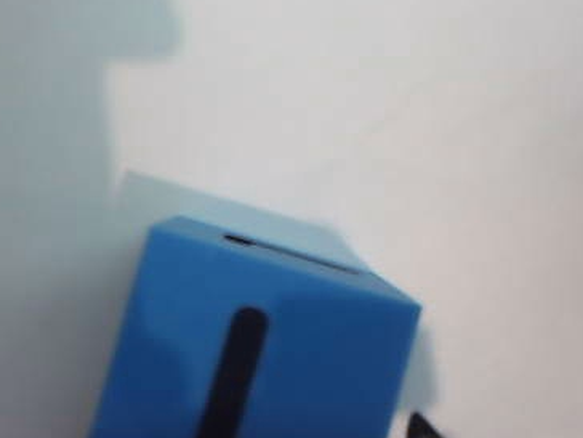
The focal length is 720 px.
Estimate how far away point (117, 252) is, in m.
0.18
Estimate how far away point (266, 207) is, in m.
0.18
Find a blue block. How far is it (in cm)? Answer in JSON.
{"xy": [250, 395], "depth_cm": 12.7}
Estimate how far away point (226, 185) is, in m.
0.18
